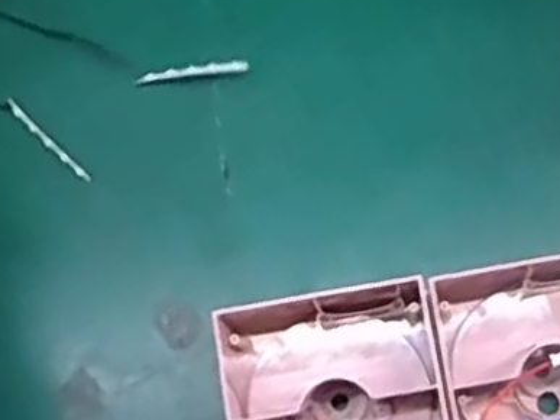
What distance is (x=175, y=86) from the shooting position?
1.740 feet

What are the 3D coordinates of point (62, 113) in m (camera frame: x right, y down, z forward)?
(-0.113, -0.050, 0.539)

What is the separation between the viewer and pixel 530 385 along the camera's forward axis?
0.458 meters

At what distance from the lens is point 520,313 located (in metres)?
0.470

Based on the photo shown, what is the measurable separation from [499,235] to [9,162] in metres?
0.261

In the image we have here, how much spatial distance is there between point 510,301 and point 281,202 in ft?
0.434

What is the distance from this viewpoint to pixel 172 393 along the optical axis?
19.60 inches

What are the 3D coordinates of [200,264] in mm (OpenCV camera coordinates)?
(-41, 29, 513)

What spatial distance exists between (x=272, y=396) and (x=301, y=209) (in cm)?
10.1

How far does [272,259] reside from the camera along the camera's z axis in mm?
512

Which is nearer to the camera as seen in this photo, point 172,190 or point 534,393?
point 534,393

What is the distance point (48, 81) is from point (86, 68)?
0.021 m

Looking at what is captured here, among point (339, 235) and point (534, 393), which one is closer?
point (534, 393)

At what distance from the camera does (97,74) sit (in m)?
0.542

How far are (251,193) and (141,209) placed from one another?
0.058 metres

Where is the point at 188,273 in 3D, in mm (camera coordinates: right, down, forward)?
(-47, 33, 512)

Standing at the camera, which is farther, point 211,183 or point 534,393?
point 211,183

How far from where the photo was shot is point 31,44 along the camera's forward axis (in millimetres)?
550

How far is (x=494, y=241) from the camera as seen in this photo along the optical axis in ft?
1.651

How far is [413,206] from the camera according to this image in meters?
0.509

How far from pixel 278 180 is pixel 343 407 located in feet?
0.414
